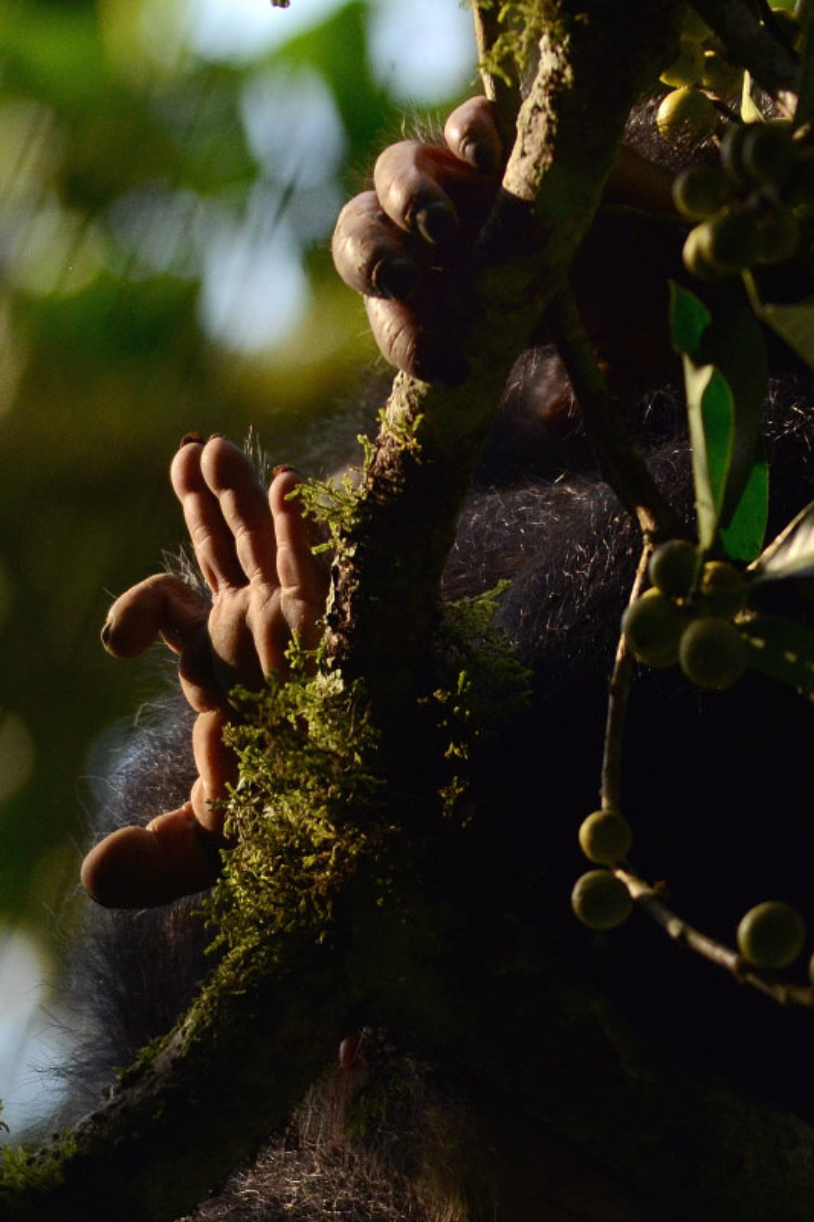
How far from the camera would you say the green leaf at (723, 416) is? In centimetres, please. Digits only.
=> 54
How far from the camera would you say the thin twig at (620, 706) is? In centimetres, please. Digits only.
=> 56
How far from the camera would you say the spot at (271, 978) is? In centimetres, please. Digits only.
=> 68
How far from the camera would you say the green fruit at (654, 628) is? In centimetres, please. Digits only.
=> 52
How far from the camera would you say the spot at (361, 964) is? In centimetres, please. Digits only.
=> 69
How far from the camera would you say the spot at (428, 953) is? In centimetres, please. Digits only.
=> 70
